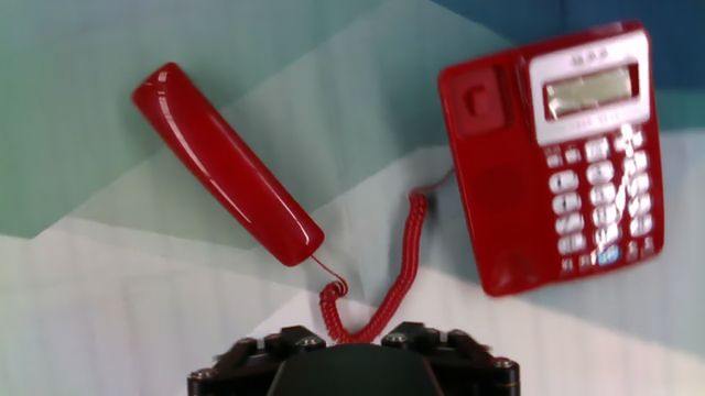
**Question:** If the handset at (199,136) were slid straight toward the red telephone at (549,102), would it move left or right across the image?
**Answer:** Right.

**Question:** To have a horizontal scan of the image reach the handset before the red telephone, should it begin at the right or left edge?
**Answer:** Left.

